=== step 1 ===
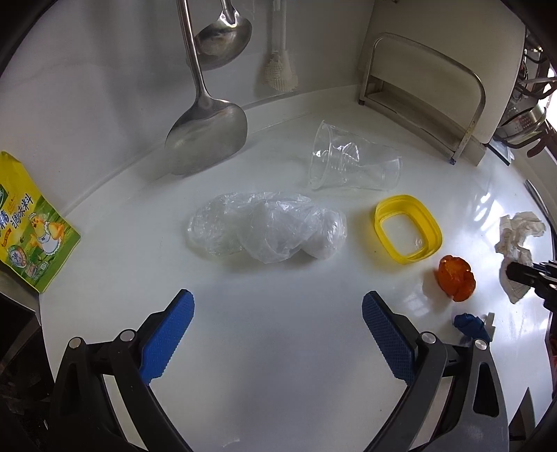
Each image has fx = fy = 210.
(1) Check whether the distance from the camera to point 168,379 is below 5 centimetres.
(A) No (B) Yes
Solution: A
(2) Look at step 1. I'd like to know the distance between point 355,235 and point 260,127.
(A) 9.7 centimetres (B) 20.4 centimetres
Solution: B
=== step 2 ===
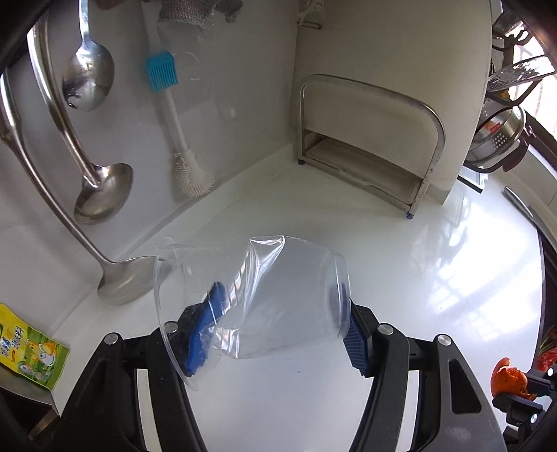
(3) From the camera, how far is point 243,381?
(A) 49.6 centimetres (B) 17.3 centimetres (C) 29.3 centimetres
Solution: B
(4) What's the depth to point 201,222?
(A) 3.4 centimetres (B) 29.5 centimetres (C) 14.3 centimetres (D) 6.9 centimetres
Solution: B
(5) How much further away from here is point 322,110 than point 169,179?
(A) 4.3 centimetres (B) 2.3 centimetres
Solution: A
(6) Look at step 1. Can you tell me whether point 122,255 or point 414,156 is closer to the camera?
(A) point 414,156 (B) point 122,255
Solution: B
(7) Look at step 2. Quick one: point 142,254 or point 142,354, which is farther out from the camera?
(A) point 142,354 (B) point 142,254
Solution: B
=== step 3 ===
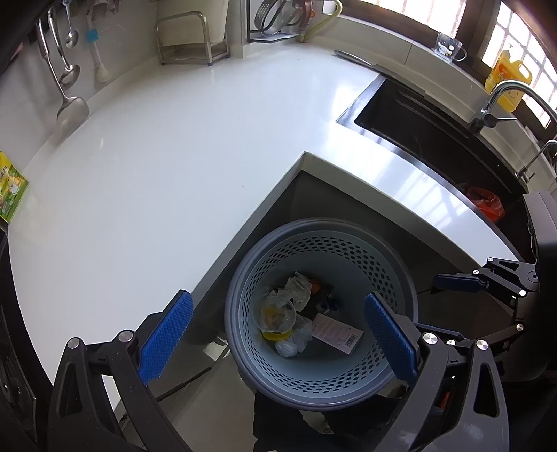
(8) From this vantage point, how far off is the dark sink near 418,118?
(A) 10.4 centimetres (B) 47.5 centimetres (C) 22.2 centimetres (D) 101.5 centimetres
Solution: B
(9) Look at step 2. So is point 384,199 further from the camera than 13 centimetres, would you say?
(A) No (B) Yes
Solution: B
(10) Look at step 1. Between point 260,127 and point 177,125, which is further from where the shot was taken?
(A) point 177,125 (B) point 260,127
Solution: B
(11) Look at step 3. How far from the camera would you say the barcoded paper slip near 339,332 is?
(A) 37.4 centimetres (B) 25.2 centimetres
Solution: A
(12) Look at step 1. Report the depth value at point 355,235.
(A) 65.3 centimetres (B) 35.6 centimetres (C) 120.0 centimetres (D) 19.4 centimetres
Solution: D
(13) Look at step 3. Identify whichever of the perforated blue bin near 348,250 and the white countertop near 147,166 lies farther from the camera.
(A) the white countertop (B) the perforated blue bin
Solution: B
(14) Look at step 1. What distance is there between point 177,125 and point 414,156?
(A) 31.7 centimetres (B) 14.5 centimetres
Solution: A
